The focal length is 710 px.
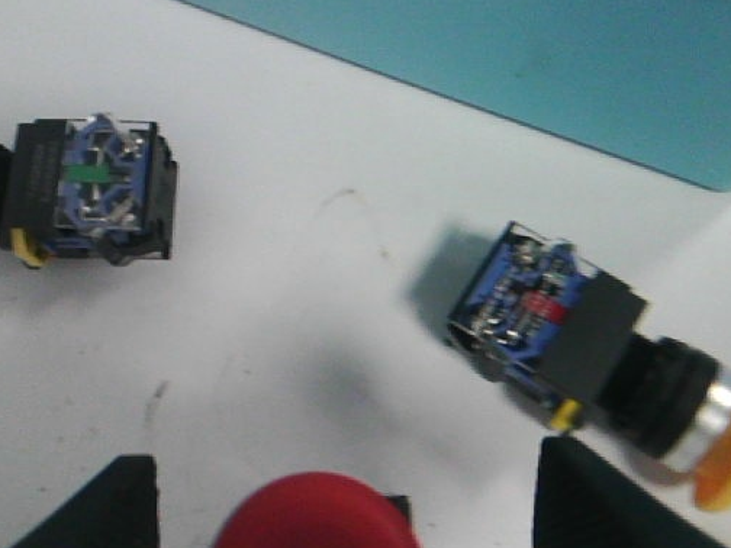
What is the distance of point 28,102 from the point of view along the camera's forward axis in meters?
0.231

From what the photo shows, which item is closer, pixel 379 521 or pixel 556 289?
pixel 379 521

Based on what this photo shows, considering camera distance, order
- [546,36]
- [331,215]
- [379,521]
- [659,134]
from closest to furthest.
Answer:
[379,521] → [546,36] → [659,134] → [331,215]

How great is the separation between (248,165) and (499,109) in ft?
0.261

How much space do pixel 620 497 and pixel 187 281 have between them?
0.509ft

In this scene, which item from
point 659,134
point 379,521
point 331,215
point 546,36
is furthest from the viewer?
point 331,215

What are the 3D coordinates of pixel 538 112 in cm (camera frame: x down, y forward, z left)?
(-4.8, 20.9, -5.1)

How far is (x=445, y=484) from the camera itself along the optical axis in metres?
0.194

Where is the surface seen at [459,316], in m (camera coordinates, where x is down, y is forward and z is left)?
(0.011, 0.179, -0.024)

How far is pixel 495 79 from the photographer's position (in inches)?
7.92

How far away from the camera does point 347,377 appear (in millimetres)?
203

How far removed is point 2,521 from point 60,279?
2.71 inches

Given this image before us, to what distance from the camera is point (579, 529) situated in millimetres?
91

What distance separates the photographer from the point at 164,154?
8.12 inches

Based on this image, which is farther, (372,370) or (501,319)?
(372,370)

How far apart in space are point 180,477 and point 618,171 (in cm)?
15.6

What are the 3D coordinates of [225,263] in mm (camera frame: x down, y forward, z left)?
(-3, 214, 42)

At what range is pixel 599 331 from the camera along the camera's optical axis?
174 millimetres

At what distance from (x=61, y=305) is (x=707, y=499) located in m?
0.180

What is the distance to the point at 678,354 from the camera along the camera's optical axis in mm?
173

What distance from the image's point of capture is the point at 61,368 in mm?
208

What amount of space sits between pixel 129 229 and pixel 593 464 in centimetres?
14.0

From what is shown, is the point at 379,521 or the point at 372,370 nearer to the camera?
the point at 379,521
